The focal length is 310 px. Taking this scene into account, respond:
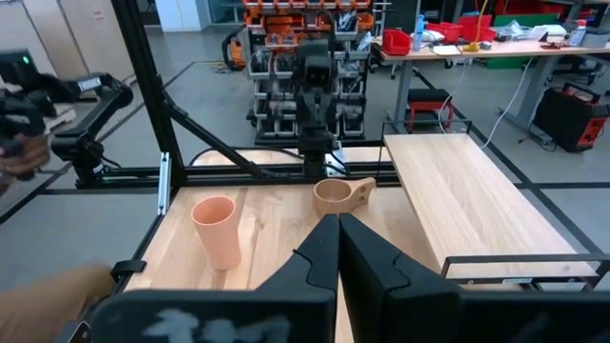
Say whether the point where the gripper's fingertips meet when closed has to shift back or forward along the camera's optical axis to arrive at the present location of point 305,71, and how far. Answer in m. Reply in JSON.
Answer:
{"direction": "forward", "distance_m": 0.452}

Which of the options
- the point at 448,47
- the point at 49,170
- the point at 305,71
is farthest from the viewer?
the point at 49,170

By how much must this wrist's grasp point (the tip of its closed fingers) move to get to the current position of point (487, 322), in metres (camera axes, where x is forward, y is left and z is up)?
(-0.074, -0.010, 0.001)

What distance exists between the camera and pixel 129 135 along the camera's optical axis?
9.748ft

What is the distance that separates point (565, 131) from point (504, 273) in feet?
9.170

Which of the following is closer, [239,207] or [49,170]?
[239,207]

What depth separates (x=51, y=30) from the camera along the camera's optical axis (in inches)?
123.49

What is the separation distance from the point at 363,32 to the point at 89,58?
3.148 meters

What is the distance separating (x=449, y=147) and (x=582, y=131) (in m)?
2.453

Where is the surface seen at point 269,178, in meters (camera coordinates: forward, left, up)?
(0.808, 0.097, -0.014)

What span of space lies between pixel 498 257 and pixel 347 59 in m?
1.978

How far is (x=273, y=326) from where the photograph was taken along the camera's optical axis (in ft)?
0.117

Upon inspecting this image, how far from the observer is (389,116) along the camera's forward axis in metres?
3.020

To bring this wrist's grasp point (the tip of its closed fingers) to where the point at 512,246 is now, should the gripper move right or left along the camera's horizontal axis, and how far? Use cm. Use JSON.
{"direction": "right", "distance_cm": 28.2}

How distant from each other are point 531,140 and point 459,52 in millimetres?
1159

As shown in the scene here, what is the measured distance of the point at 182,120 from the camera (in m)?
0.712

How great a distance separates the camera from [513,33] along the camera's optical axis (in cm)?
241.9

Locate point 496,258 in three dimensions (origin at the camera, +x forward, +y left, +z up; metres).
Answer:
(0.375, -0.233, -0.105)

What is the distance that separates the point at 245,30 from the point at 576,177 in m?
2.631

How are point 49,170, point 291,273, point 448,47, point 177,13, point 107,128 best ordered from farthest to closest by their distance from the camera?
1. point 177,13
2. point 107,128
3. point 49,170
4. point 448,47
5. point 291,273

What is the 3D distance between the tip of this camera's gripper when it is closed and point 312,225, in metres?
0.587

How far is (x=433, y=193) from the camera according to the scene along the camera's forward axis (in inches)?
21.17

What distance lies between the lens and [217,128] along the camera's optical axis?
2901 mm

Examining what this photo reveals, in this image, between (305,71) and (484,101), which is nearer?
(305,71)

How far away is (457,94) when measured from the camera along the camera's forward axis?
11.636 ft

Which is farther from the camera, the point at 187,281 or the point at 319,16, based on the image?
the point at 319,16

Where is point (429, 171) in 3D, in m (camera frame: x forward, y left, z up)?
(0.596, -0.239, 0.004)
